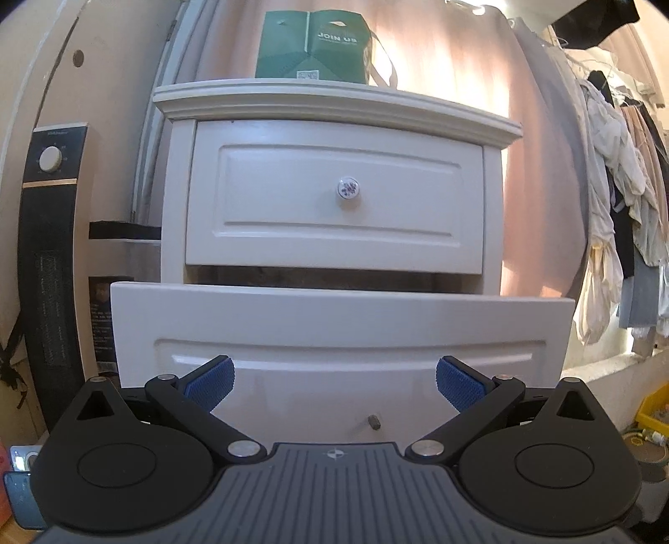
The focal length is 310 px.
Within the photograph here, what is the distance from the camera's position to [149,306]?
0.193 meters

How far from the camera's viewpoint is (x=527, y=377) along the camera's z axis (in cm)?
23.9

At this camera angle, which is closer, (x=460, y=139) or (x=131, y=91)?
(x=460, y=139)

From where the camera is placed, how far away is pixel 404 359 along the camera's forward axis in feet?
0.726

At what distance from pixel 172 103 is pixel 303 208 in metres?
0.228

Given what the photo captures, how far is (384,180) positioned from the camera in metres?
0.386

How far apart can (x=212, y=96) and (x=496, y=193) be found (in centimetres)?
41.4

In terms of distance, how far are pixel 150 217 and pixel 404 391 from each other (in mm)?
841

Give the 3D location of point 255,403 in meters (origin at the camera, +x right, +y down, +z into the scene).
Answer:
(-0.057, 0.087, 0.210)

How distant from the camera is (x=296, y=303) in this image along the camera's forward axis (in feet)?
0.673

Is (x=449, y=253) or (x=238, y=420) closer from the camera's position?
(x=238, y=420)

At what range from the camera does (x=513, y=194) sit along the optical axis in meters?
0.915

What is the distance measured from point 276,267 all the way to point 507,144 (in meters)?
0.387

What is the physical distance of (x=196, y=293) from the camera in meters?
0.196

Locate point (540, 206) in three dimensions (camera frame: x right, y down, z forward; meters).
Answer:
(0.690, -0.257, 0.861)

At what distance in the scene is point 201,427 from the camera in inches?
2.65

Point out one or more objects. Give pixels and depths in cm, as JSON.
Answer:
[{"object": "open drawer", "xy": [343, 335], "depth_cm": 21.1}]

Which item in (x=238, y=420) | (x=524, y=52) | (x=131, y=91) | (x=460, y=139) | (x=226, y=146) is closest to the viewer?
(x=238, y=420)
